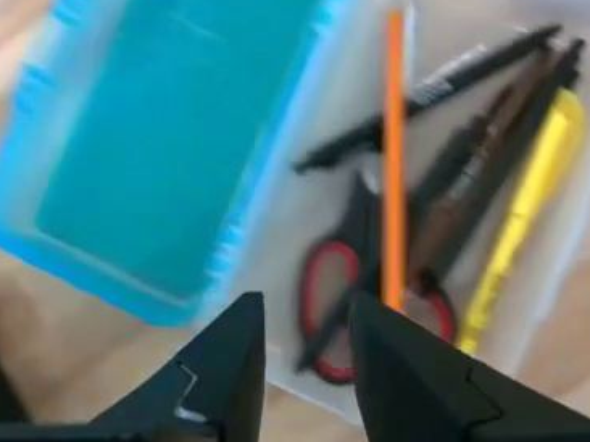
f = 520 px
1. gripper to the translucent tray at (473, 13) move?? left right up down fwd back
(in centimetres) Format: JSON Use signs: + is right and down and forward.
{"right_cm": 9.8, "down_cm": -6.7, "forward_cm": 19.0}
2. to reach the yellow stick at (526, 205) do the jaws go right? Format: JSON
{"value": true}
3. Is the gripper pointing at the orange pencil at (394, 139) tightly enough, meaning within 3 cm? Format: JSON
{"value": false}
